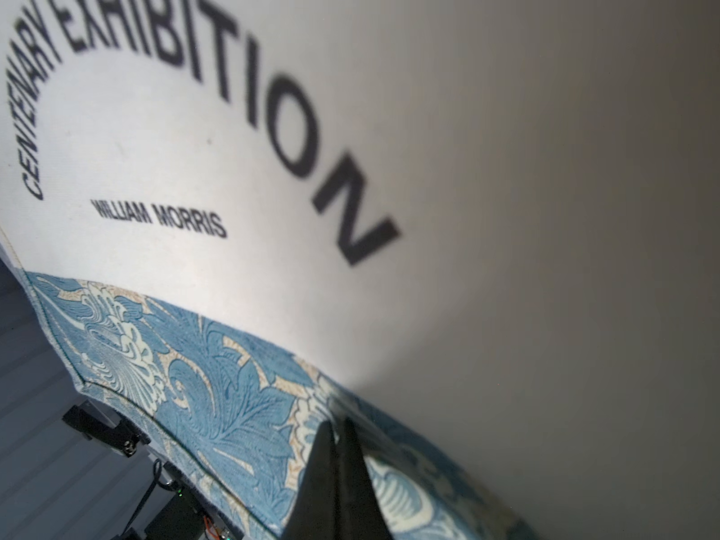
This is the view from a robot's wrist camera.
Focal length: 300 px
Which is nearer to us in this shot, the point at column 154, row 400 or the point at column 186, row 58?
The point at column 186, row 58
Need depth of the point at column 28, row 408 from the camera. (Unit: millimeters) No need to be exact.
~500 mm
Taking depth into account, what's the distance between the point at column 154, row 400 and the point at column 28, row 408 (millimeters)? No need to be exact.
~600 mm
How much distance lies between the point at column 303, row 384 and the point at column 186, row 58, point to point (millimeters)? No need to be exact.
~78 mm
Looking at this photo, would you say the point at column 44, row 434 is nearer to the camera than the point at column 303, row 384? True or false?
False
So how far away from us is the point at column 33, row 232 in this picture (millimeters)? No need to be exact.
~137 mm
